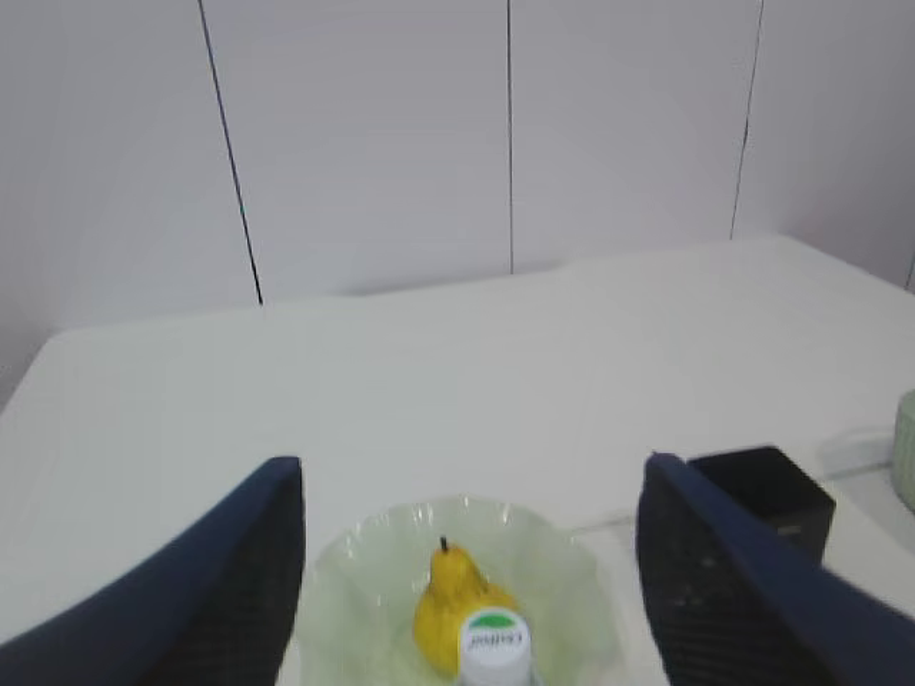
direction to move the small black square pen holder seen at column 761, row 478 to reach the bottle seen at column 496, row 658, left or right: left
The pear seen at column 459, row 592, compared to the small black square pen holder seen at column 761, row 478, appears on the left side in the image.
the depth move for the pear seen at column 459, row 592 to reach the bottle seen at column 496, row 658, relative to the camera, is closer
